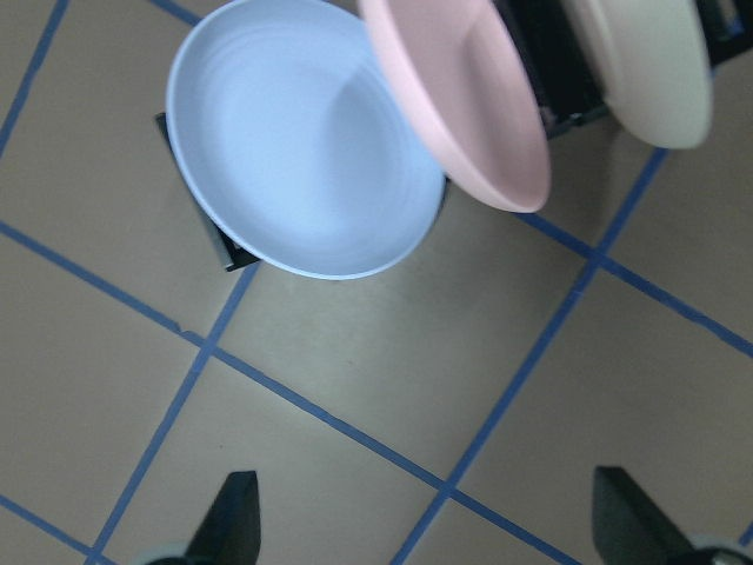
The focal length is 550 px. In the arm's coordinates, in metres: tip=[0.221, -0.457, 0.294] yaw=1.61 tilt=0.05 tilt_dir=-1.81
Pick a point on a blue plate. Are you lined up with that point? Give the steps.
Blue plate: at (301, 153)
Going straight down, the gripper lands at: (415, 316)
Offset right in the image: about -0.083 m
Offset up in the image: about 0.130 m
Image right, in the arm's axes = (cos(yaw), sin(yaw)) = (cos(1.61), sin(1.61)) = (-0.039, 0.999)
Image up, in the arm's axes = (-sin(yaw), cos(yaw)) = (-0.999, -0.039)
Move = offset right * image right + offset up * image up = -0.083 * (-0.039, 0.999) + 0.130 * (-0.999, -0.039) = (-0.127, -0.088) m
Target = tip + move = (0.221, -0.457) + (-0.127, -0.088) = (0.094, -0.545) m
Length of the move = sqrt((-0.127)^2 + (-0.088)^2) = 0.155 m
Lined up (within 0.02 m)? 0.155 >= 0.02, so no
